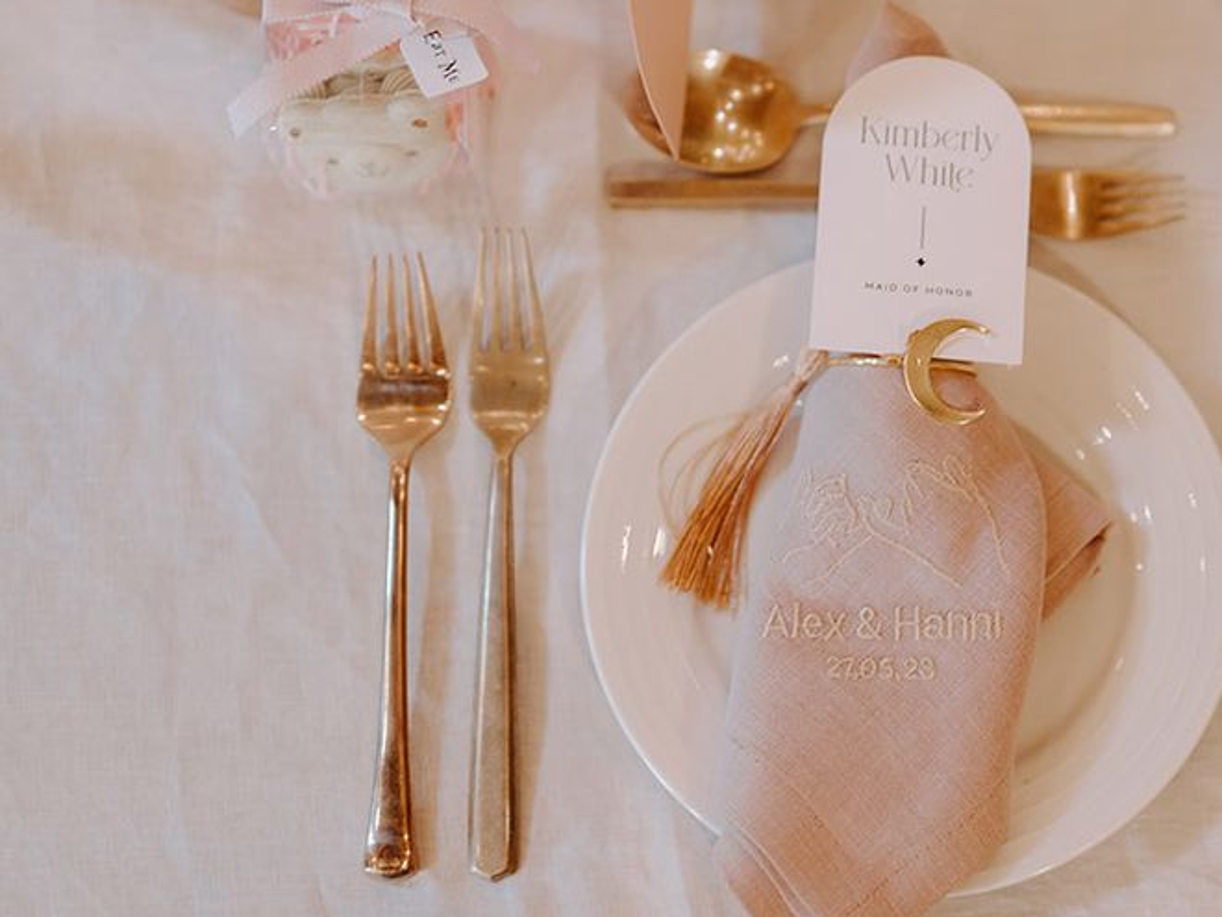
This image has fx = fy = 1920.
Tip to tip, the gold spoon near (778, 113) measures about 19 cm.
The distance of the gold spoon near (778, 113) from the white dinner plate near (1087, 653) is about 21 cm.
Measured in 3D, the distance from the gold fork near (508, 428) to the blush pink linen napkin near (885, 653) is 15 cm.
